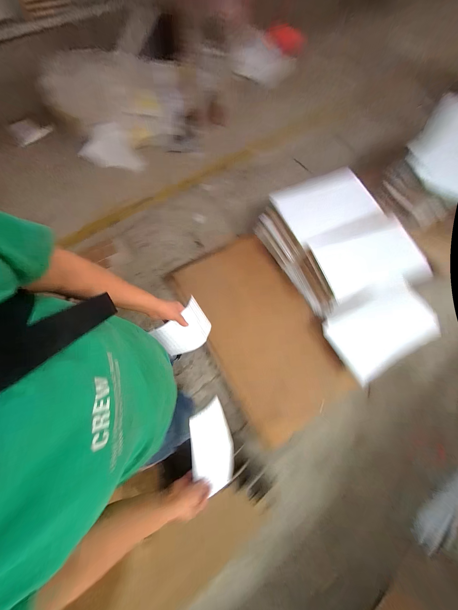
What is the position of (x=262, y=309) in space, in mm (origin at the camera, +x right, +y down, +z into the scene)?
(246, 34, 1433)

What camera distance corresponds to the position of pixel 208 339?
143.0 cm

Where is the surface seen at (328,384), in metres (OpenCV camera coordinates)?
(0.581, 0.460, 1.136)

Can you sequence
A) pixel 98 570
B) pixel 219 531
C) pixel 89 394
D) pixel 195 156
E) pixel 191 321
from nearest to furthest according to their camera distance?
pixel 89 394
pixel 98 570
pixel 191 321
pixel 219 531
pixel 195 156

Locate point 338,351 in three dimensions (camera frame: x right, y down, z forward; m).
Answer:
(0.644, 0.270, 1.148)

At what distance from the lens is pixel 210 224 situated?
1.733m

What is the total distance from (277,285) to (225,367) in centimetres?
68.3

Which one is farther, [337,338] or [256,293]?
[256,293]

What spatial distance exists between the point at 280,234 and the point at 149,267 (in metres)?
1.050

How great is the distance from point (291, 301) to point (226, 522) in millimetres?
1298

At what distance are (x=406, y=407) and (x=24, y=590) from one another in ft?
7.094

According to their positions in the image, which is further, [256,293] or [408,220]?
[408,220]

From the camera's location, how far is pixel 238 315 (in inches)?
57.67

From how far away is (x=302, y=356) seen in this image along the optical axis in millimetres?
1261

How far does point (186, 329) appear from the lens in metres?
0.580

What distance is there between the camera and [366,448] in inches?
57.97

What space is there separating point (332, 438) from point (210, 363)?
1244 millimetres

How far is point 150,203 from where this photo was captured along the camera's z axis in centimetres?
195.3

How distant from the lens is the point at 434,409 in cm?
141.4

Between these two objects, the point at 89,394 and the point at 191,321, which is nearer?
the point at 89,394

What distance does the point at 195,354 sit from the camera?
1348 millimetres

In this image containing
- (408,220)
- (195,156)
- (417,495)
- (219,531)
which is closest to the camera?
(219,531)

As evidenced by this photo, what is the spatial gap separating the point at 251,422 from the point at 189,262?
3.913ft
